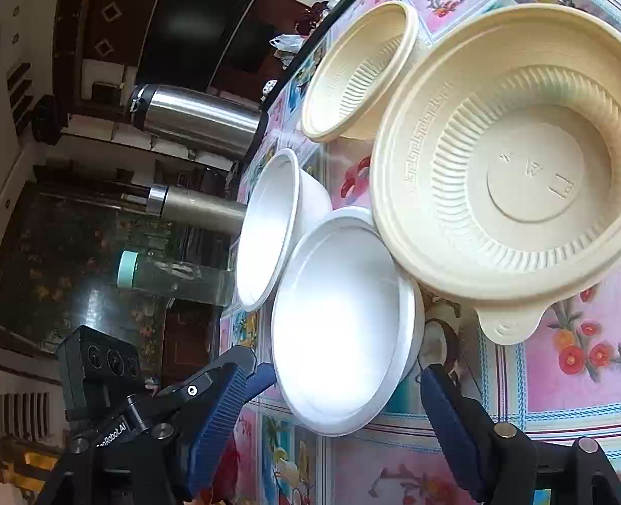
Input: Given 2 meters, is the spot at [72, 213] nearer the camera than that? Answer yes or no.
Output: No.
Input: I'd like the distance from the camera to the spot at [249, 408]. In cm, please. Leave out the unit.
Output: 36.2
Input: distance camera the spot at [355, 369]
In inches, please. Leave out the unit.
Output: 7.8
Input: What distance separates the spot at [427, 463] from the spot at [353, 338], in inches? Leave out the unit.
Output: 4.0
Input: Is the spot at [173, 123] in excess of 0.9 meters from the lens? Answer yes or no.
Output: No.
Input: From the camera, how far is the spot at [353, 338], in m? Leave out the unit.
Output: 0.211
